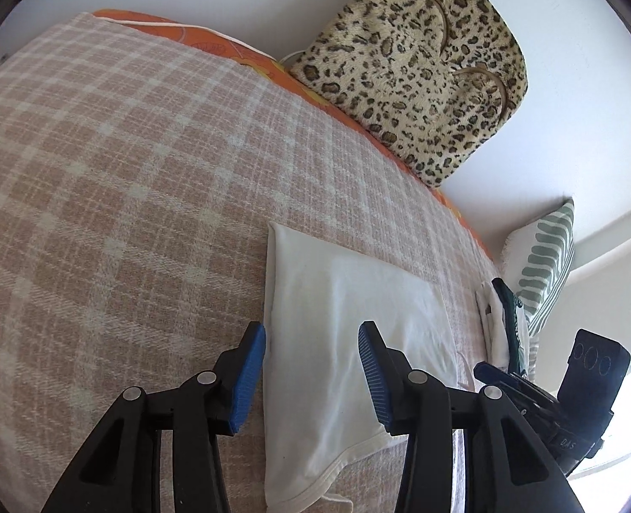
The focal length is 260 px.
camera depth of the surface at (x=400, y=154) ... 407 millimeters
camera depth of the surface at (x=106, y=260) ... 96 millimeters
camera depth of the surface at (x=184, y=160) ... 148 millimeters
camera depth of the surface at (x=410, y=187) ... 385 millimeters
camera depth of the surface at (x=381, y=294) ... 198 millimeters
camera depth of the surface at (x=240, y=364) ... 83 millimeters
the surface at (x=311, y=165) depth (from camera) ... 237 millimeters
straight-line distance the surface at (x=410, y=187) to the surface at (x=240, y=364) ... 379 millimeters
